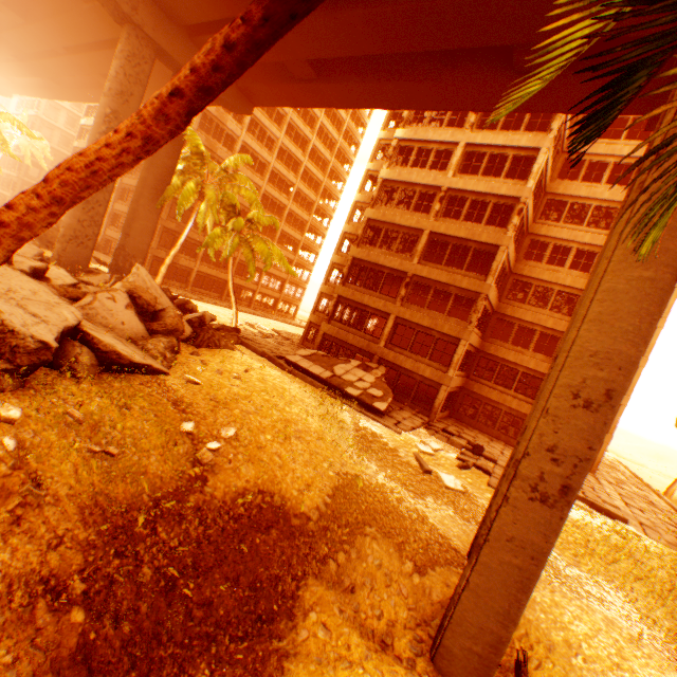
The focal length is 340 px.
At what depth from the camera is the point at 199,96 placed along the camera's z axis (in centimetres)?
280

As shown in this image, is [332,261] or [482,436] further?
[332,261]

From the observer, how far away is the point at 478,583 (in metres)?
6.98

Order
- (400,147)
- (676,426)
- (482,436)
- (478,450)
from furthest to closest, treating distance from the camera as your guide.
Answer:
(676,426) > (400,147) > (482,436) > (478,450)

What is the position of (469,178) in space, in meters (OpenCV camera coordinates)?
(8.42, -10.33, 21.83)

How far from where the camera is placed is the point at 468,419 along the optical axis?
2478cm

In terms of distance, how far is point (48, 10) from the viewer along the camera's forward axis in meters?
23.2

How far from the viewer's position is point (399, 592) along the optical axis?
28.1 ft

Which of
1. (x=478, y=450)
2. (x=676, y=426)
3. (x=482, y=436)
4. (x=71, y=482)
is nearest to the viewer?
(x=71, y=482)

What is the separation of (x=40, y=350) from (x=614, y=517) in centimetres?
2271

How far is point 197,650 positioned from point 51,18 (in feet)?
119

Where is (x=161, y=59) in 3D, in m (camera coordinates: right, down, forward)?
(-10.28, -16.17, 19.64)

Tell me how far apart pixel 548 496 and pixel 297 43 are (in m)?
20.9

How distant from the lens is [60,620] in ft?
14.9

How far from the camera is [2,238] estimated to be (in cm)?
326

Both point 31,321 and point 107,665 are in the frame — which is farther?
point 31,321

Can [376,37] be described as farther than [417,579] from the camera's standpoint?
Yes

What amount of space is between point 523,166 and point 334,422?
21.0m

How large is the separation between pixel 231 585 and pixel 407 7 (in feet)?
61.2

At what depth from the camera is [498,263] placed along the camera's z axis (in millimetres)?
20172

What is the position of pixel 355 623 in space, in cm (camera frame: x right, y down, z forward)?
(39, 644, 765)

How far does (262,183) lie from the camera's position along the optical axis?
4094cm

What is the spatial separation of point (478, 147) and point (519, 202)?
4.88 meters
